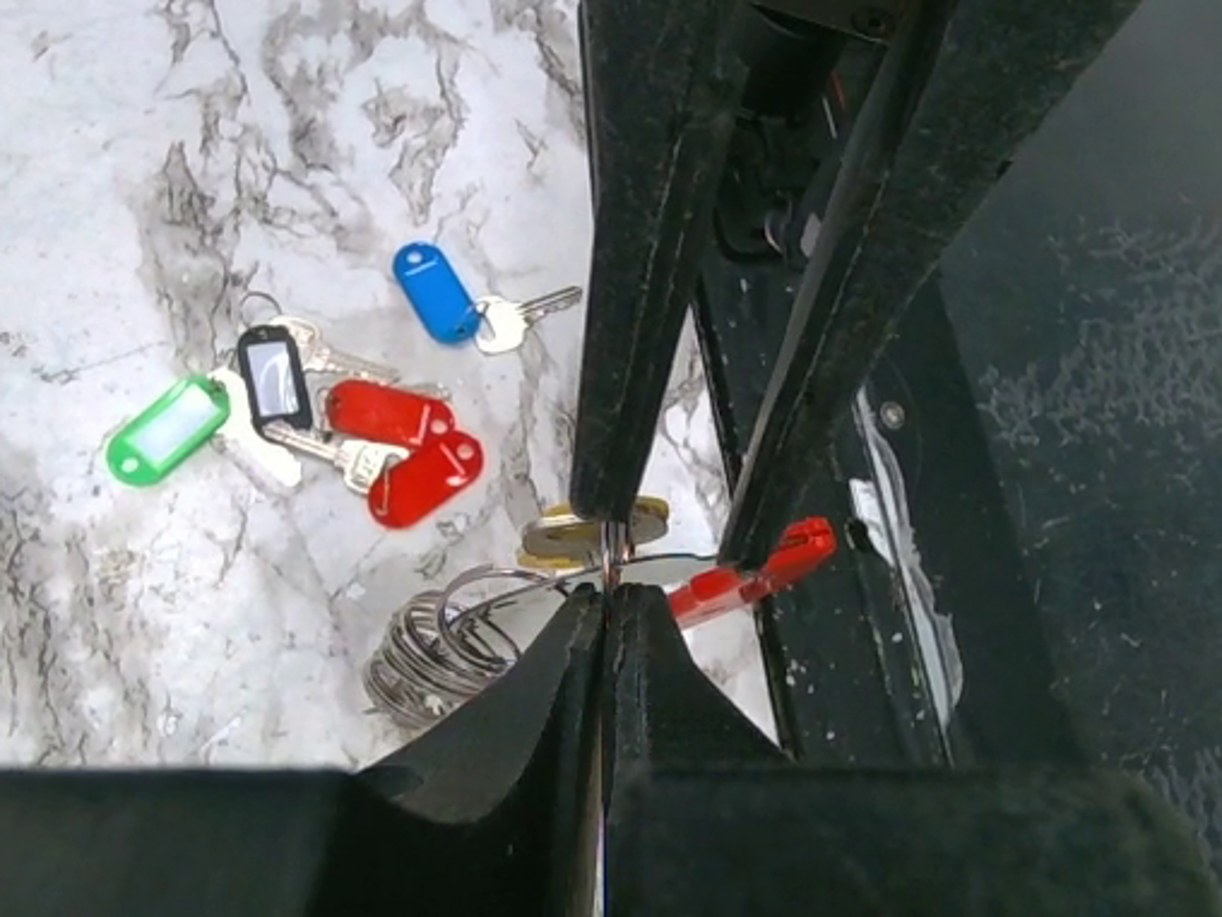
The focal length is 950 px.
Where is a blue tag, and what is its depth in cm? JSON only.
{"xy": [446, 309], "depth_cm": 37.9}
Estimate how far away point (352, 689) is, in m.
0.328
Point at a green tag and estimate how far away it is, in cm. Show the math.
Pixel: (188, 415)
Endpoints: (115, 476), (220, 385)
Size in the image = sqrt((220 - 115)^2 + (476 - 385)^2) = 139 px
True size: about 4.8 cm
Distance = focal length * true size / size in the image = 950 * 4.8 / 139 = 32.8 cm
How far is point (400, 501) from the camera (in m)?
0.351
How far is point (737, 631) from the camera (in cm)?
37.4
